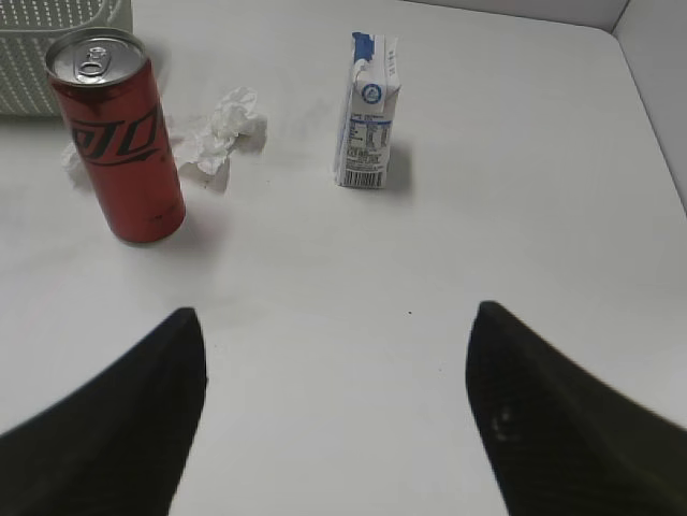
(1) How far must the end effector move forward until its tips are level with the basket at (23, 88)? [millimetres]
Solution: approx. 336 mm
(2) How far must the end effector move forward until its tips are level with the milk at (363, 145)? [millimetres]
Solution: approx. 289 mm
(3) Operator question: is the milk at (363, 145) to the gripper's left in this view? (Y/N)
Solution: N
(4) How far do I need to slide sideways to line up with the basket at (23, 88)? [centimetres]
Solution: left: 24.3 cm
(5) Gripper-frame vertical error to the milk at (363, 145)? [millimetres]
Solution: down: 27 mm
